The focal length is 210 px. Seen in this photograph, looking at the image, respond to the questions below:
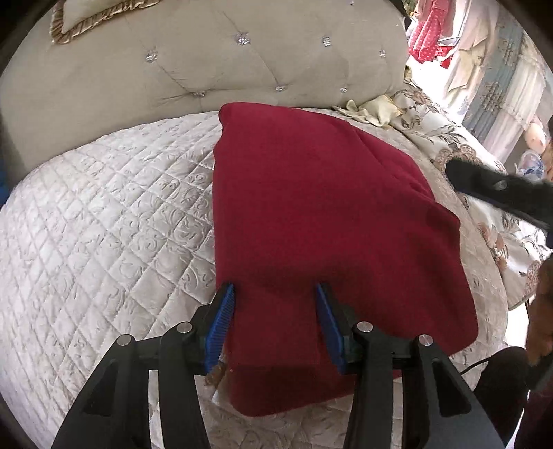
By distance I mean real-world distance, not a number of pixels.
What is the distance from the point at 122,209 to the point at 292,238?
0.623 feet

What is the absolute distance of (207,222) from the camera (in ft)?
0.64

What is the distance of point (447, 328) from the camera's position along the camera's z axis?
111 mm

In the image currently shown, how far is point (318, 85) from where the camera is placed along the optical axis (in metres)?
0.36

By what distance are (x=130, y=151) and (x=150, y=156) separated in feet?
0.15

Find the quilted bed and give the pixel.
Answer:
[104, 221]

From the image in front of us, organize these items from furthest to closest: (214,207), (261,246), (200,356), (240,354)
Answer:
(214,207) → (261,246) → (240,354) → (200,356)

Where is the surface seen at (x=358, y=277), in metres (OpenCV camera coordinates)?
(0.050, 0.029, 0.123)

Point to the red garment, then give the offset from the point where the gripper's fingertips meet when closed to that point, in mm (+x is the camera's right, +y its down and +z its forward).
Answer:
(321, 221), offset (30, -42, 9)

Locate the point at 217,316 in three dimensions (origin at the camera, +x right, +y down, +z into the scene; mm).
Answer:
(-25, 36, 83)

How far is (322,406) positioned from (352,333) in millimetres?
100

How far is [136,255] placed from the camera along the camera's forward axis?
164 millimetres

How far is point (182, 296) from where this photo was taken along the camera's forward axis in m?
0.15

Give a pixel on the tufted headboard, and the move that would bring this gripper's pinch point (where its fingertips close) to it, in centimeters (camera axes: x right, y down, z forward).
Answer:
(214,72), offset (-10.7, -30.6, 14.5)

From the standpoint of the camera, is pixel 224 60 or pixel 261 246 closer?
pixel 261 246

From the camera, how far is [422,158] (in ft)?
1.25

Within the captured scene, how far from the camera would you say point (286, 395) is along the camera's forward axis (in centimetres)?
9.1

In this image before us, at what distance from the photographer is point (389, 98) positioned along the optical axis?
1.312 feet

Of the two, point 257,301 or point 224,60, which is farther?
point 224,60

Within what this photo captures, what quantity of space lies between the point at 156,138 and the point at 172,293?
24.3 cm
